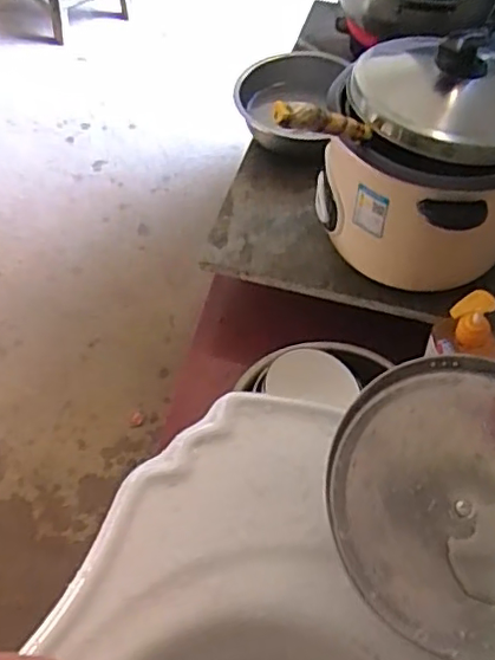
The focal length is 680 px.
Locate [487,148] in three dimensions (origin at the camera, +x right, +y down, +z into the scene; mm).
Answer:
(269, -203, 750)

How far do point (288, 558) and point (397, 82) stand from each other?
57.2 centimetres

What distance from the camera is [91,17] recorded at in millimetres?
2342

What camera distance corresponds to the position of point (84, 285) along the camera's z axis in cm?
167.8

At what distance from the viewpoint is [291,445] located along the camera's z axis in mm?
552

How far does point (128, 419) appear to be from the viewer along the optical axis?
4.726 feet

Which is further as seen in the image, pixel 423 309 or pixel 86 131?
pixel 86 131

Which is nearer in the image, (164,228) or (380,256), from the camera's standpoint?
(380,256)

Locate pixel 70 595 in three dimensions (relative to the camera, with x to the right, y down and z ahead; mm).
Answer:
(-133, 200, 515)

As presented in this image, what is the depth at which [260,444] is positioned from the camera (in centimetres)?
55.6

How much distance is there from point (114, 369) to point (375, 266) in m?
0.778

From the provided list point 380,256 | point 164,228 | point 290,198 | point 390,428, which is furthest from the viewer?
point 164,228

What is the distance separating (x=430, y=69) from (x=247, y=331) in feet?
1.504

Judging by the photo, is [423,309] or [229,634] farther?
[423,309]

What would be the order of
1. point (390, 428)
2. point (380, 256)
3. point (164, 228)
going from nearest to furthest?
point (390, 428) < point (380, 256) < point (164, 228)

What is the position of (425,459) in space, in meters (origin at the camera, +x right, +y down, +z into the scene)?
(0.129, 0.094, 0.485)

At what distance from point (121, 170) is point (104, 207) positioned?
22.4 cm

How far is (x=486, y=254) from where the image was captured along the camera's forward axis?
0.835 meters

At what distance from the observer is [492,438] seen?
494 millimetres

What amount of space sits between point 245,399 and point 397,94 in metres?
0.439

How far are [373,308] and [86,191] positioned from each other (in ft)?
3.757

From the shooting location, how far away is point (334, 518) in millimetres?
456

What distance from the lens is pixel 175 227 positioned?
180.0cm
